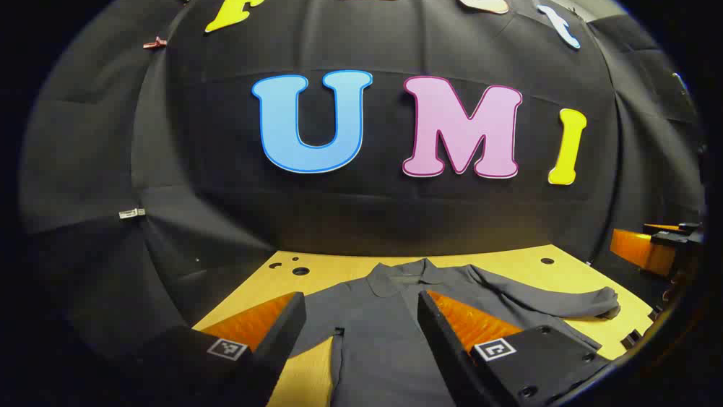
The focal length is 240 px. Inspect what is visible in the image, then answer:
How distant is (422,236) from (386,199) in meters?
0.178

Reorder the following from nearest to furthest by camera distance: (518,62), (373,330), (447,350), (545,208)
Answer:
(447,350)
(373,330)
(518,62)
(545,208)

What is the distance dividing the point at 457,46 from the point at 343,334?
2.923 ft

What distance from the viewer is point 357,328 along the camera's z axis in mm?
402

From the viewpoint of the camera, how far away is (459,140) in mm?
579

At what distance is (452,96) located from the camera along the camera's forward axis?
0.543 m

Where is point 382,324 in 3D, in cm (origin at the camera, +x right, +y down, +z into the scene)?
(4.3, 28.4, 41.7)

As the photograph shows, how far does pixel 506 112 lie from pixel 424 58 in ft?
0.991

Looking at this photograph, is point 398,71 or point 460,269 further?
point 460,269

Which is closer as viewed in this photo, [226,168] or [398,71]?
[398,71]

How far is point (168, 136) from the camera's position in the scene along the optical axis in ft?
1.850

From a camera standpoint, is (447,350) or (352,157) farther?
(352,157)

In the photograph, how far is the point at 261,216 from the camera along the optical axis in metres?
0.705

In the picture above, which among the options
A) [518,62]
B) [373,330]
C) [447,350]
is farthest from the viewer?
[518,62]

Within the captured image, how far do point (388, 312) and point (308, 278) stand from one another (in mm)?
276

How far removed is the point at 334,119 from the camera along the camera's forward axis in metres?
0.578

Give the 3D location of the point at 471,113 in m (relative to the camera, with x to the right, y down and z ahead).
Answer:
(0.315, -0.287, 0.561)

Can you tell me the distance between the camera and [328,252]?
75.2 cm

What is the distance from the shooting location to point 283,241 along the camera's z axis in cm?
75.5

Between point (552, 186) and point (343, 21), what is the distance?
920mm

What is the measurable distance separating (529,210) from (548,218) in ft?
0.385

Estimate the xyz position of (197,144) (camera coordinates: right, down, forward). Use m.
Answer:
(-0.546, -0.212, 0.604)

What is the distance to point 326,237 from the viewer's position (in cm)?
72.4
